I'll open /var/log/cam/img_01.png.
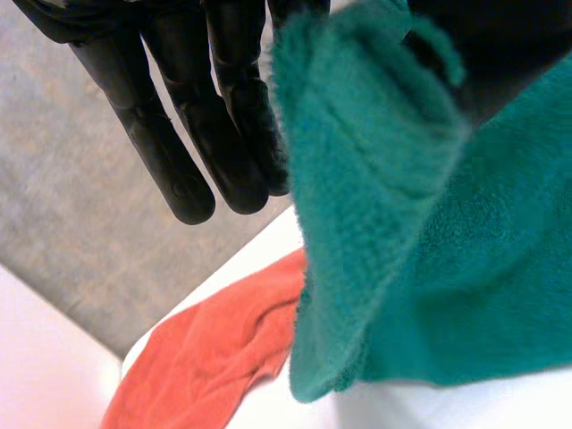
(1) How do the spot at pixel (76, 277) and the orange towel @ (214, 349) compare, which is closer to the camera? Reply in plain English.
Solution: The orange towel @ (214, 349) is nearer.
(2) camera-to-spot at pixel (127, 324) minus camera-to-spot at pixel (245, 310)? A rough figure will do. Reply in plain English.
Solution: It's 264 mm farther away.
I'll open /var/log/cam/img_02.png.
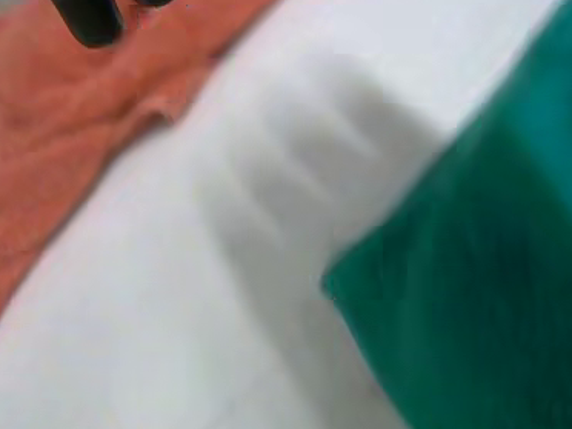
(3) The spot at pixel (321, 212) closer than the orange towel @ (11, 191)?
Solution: yes
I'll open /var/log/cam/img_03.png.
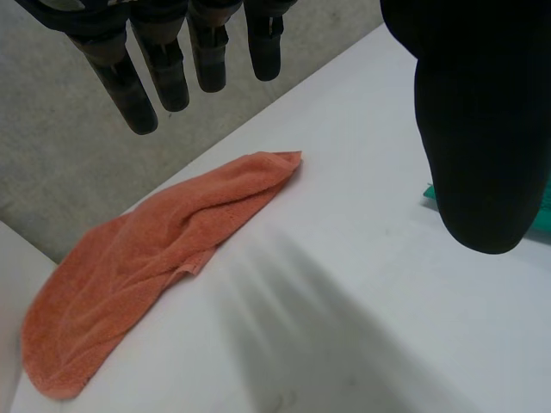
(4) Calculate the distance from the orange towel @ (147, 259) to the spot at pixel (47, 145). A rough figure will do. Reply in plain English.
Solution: I get 379 mm.
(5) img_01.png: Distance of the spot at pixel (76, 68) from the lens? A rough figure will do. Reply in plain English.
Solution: 592 mm or so.
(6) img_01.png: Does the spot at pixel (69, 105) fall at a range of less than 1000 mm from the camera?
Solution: yes
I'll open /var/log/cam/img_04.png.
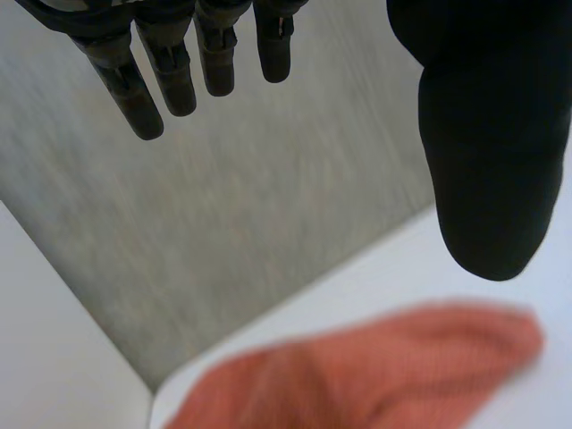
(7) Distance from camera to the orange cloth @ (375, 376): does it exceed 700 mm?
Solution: no
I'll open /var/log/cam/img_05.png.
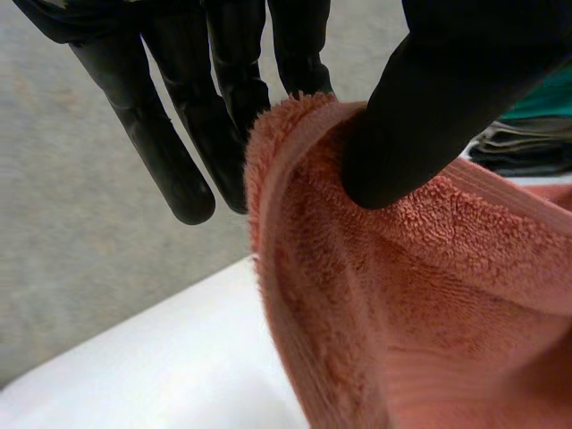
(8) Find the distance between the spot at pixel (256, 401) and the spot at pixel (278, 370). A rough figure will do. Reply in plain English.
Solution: Straight line: 41 mm.
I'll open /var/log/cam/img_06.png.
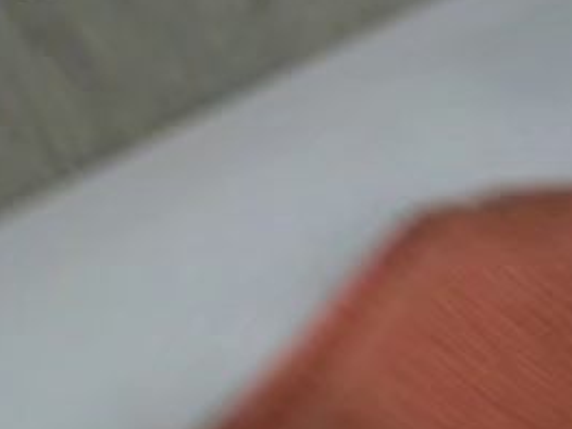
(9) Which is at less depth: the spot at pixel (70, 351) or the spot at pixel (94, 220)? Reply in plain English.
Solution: Looks like the spot at pixel (70, 351).
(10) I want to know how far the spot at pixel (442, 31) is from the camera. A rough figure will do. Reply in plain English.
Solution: About 709 mm from the camera.
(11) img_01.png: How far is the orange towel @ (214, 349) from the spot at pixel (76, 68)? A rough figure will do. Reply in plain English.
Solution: They're about 521 mm apart.
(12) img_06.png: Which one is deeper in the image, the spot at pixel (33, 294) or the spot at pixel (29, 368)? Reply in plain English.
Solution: The spot at pixel (33, 294) is more distant.
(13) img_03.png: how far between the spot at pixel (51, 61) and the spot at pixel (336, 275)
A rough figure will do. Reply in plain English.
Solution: roughly 598 mm
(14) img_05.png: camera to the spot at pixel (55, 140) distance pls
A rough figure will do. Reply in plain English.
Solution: Depth: 598 mm.
